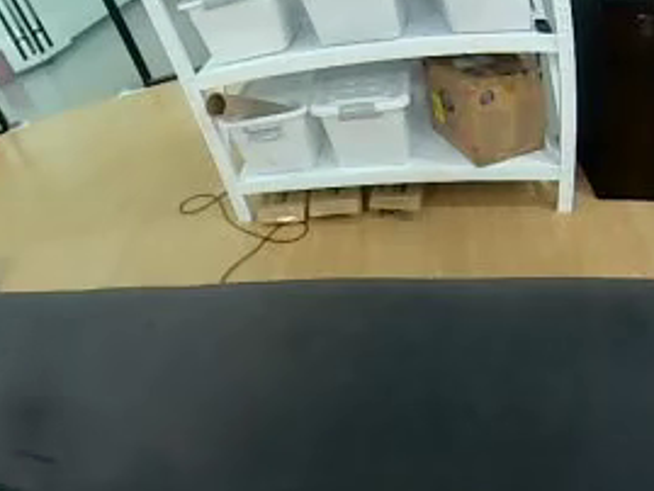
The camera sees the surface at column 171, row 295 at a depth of 0.43 m.
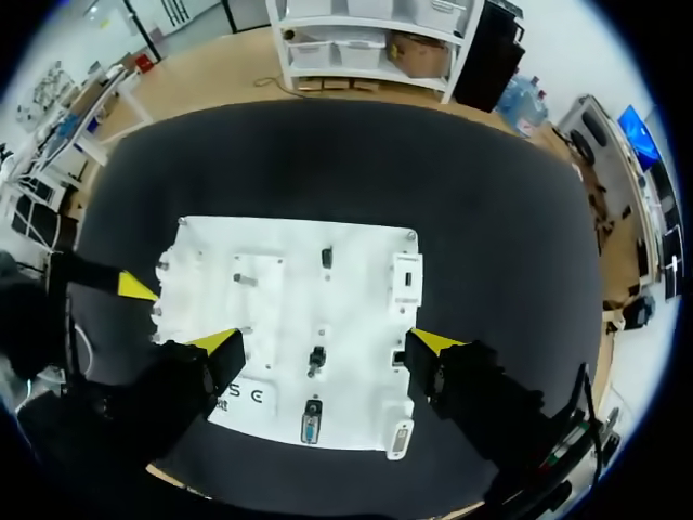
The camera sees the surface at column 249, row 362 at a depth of 0.21 m.
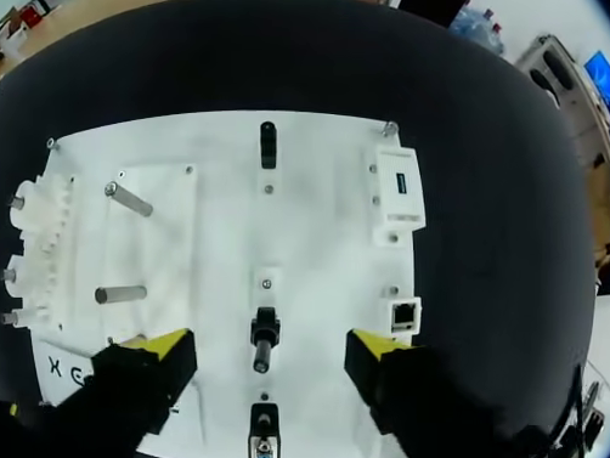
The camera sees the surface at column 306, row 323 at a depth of 0.14 m.
